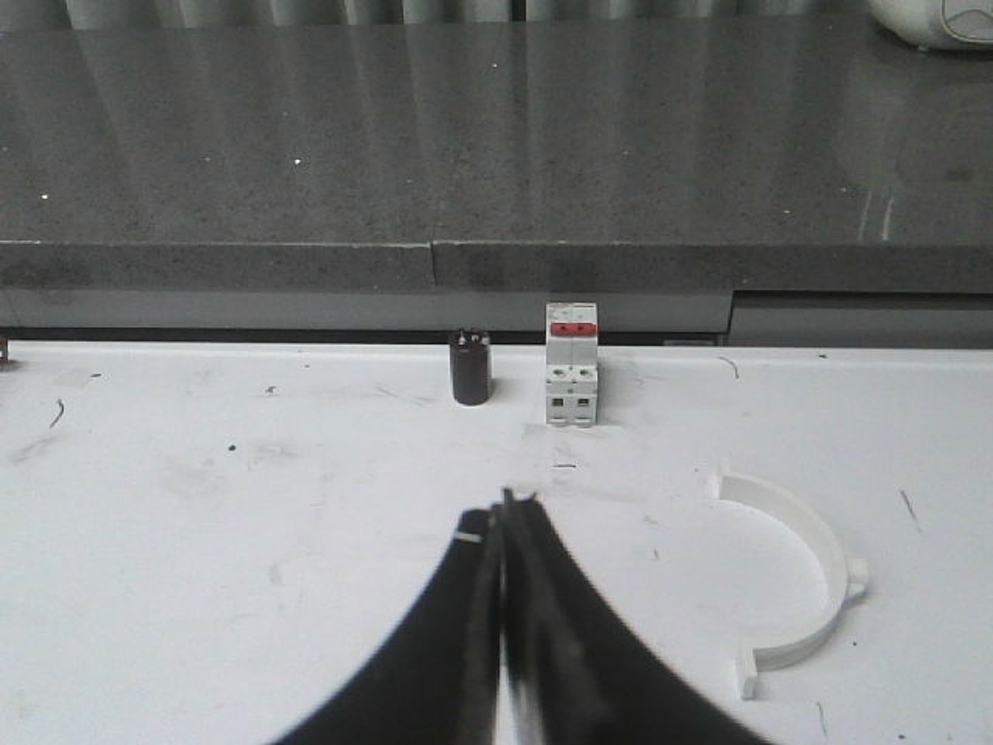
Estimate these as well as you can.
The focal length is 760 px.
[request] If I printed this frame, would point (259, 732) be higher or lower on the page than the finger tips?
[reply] Point (259, 732) is lower in the frame.
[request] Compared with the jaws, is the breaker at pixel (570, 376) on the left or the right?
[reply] To bring the tool in line with the breaker at pixel (570, 376), nudge it right.
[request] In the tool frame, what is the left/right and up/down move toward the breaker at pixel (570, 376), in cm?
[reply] To center the breaker at pixel (570, 376) on the tool axis, the gripper moves 4.8 cm right and 12.7 cm down.
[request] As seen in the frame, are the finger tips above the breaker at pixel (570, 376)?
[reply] No.
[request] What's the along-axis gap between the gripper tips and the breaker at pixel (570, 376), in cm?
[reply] Ignoring sideways offset, the breaker at pixel (570, 376) is ahead of the fingertips along the gripper's axis by 38.9 cm.
